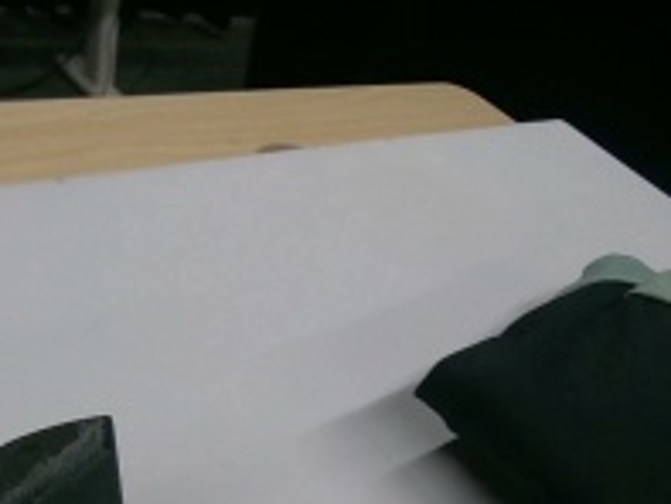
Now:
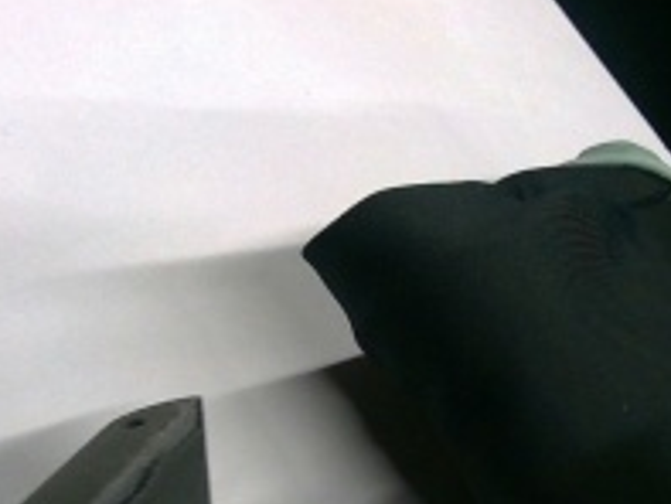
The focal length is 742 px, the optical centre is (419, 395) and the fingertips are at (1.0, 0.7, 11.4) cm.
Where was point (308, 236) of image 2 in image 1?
[414, 378]
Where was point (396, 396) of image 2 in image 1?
[482, 459]
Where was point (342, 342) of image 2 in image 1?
[443, 433]
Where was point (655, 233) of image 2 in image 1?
[608, 326]
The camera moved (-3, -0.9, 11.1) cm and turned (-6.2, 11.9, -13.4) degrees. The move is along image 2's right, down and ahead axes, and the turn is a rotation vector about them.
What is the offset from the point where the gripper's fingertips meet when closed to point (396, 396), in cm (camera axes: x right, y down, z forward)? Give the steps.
Same point in image 1: (482, 459)
Lens distortion: small
Corrected for the turn = (482, 459) rotated by (6.2, -11.9, 13.4) degrees = (321, 374)
Disparity in x = 321 - 396 = -75 px
Pixels from centre = 321 - 419 = -98 px
Depth = (focal length × move right - pixels from centre × move ahead) / disparity = (742 × (-3) - (-98) × 11.1) / (-75) = (-2226 - (-1087.8)) / (-75) = -1138.2 / (-75) = 15.2 cm
Right of the camera = (x - centre x) × depth / focal length = (396 - 419) × 15.2 / 742 = -0.5 cm
Down from the camera = (y - centre y) × depth / focal length = (396 - 395) × 15.2 / 742 = 0.0 cm
Offset = (right, down, depth) - fingertips = (-0.5, 0.0, 15.2) - (1.0, 0.7, 11.4) = (-1.5, -0.7, 3.8) cm
Between the fingers? no
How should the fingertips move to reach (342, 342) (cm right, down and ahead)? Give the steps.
Same point in image 1: (443, 433)
Lens distortion: small
Corrected for the turn = (443, 433) rotated by (6.2, -11.9, 13.4) degrees = (289, 339)
Disparity in x = 289 - 342 = -53 px
Pixels from centre = 289 - 419 = -130 px
Depth = (focal length × move right - pixels from centre × move ahead) / disparity = (742 × (-3) - (-130) × 11.1) / (-53) = (-2226 - (-1443)) / (-53) = -783 / (-53) = 14.8 cm
Right of the camera = (x - centre x) × depth / focal length = (342 - 419) × 14.8 / 742 = -1.5 cm
Down from the camera = (y - centre y) × depth / focal length = (342 - 395) × 14.8 / 742 = -1.1 cm
Offset = (right, down, depth) - fingertips = (-1.5, -1.1, 14.8) - (1.0, 0.7, 11.4) = (-2.5, -1.8, 3.4) cm
Between the fingers? no
